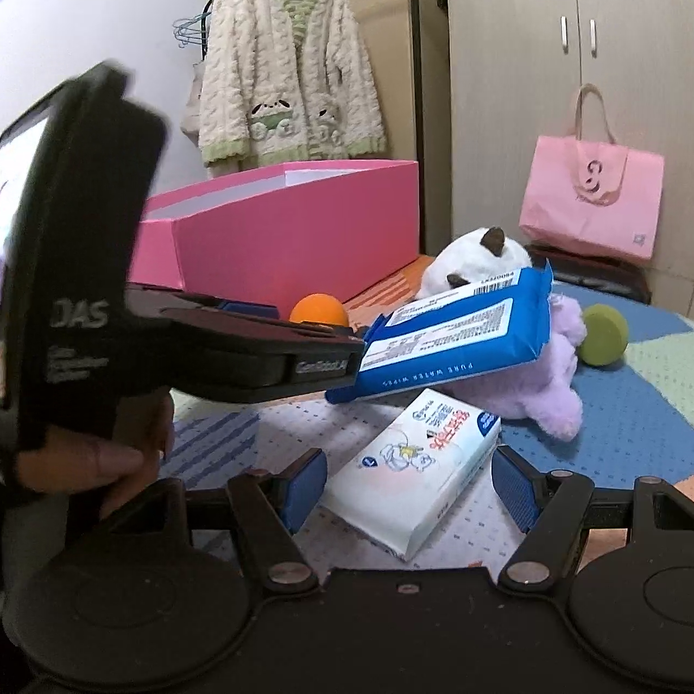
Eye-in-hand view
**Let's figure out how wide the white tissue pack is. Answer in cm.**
4.4 centimetres

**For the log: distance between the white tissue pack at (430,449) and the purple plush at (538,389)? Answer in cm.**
6.1 centimetres

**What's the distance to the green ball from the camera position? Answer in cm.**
23.7 centimetres

